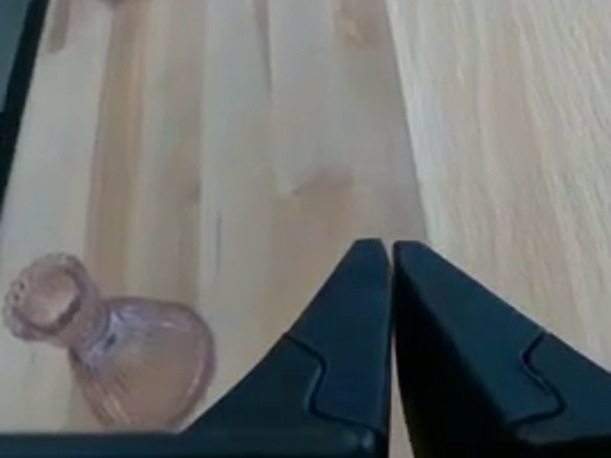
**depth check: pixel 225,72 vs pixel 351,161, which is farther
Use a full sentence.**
Of pixel 225,72 and pixel 351,161, the one sitting further away is pixel 225,72.

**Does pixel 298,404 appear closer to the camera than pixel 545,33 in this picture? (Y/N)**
Y

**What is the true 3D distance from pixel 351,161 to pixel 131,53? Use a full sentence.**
Measured in 3D, the distance from pixel 351,161 to pixel 131,53 is 8.1 inches.

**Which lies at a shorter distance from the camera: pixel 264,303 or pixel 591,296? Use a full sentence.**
Of pixel 264,303 and pixel 591,296, the camera is closer to pixel 591,296.

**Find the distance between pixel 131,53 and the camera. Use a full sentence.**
In camera coordinates, pixel 131,53 has a depth of 20.5 inches.

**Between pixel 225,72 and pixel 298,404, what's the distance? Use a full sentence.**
Pixel 225,72 and pixel 298,404 are 17.0 inches apart.

